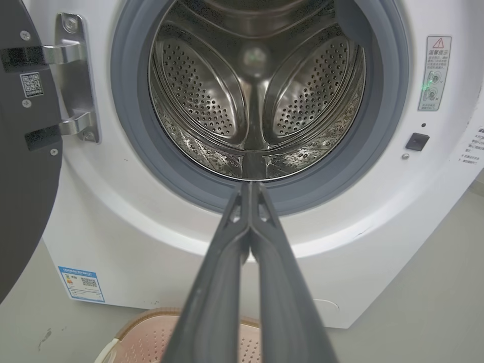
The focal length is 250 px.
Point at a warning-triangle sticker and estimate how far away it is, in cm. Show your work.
Location: (435, 72)
Edges: (429, 110), (439, 36)
Apparent size = √((439 - 429)² + (110 - 36)²) = 75 px
True size ≈ 8.1 cm
Distance from the camera = focal length × true size / apparent size = 250 × 8.1 / 75 = 27.0 cm
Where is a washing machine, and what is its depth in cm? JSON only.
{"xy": [438, 201], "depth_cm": 34.6}
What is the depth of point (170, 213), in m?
0.388
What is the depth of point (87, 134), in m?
0.311
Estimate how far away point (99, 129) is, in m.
0.311
